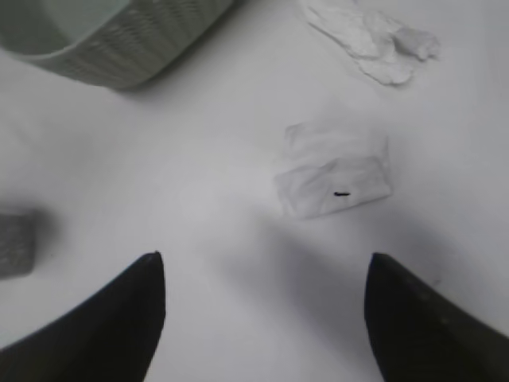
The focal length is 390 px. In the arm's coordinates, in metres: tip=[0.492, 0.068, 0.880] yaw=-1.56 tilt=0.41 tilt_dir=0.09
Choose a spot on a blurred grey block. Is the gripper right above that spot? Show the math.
Blurred grey block: at (15, 243)
Going straight down, the gripper lands at: (267, 244)
Error right in the image ≈ -0.146 m
Error up in the image ≈ -0.001 m
Image right, in the arm's axes = (cos(yaw), sin(yaw)) = (cos(-1.56), sin(-1.56)) = (0.011, -1.000)
Image up, in the arm's axes = (-sin(yaw), cos(yaw)) = (1.000, 0.011)
Move = error right * image right + error up * image up = -0.146 * (0.011, -1.000) + (-0.001) * (1.000, 0.011) = (-0.003, 0.146) m
Target = tip + move = (0.492, 0.068) + (-0.003, 0.146) = (0.489, 0.214) m
Distance to move = sqrt((-0.003)^2 + 0.146^2) = 0.146 m
Lined up (within 0.02 m)? 0.146 >= 0.02, so no
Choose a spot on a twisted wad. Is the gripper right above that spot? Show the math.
Twisted wad: at (372, 40)
Going straight down, the gripper lands at: (267, 244)
Error right in the image ≈ 0.063 m
Error up in the image ≈ 0.124 m
Image right, in the arm's axes = (cos(yaw), sin(yaw)) = (cos(-1.56), sin(-1.56)) = (0.011, -1.000)
Image up, in the arm's axes = (-sin(yaw), cos(yaw)) = (1.000, 0.011)
Move = error right * image right + error up * image up = 0.063 * (0.011, -1.000) + 0.124 * (1.000, 0.011) = (0.125, -0.062) m
Target = tip + move = (0.492, 0.068) + (0.125, -0.062) = (0.617, 0.006) m
Distance to move = sqrt(0.125^2 + (-0.062)^2) = 0.140 m
Lined up (within 0.02 m)? 0.140 >= 0.02, so no
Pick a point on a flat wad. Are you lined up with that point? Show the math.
Flat wad: at (334, 171)
Going straight down, the gripper lands at: (267, 244)
Error right in the image ≈ 0.040 m
Error up in the image ≈ 0.044 m
Image right, in the arm's axes = (cos(yaw), sin(yaw)) = (cos(-1.56), sin(-1.56)) = (0.011, -1.000)
Image up, in the arm's axes = (-sin(yaw), cos(yaw)) = (1.000, 0.011)
Move = error right * image right + error up * image up = 0.040 * (0.011, -1.000) + 0.044 * (1.000, 0.011) = (0.044, -0.040) m
Target = tip + move = (0.492, 0.068) + (0.044, -0.040) = (0.536, 0.028) m
Distance to move = sqrt(0.044^2 + (-0.040)^2) = 0.059 m
Lined up (within 0.02 m)? 0.059 >= 0.02, so no
